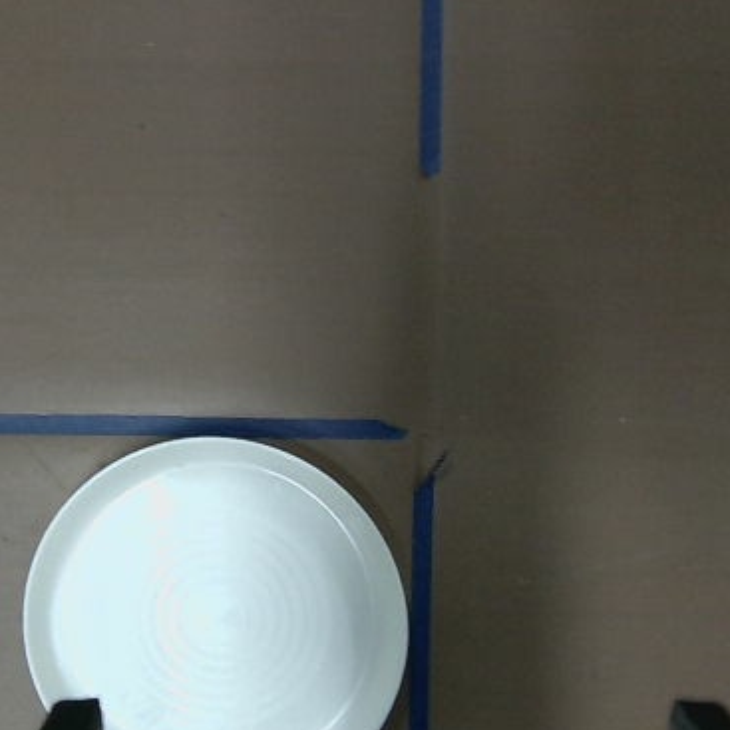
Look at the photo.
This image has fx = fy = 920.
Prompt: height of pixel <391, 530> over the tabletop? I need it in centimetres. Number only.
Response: 0.0

